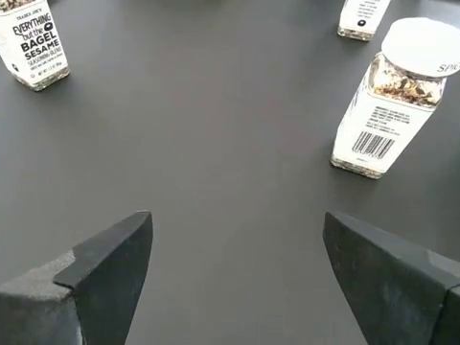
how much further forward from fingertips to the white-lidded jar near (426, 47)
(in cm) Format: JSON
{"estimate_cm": 9.5}
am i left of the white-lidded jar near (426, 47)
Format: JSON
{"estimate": true}
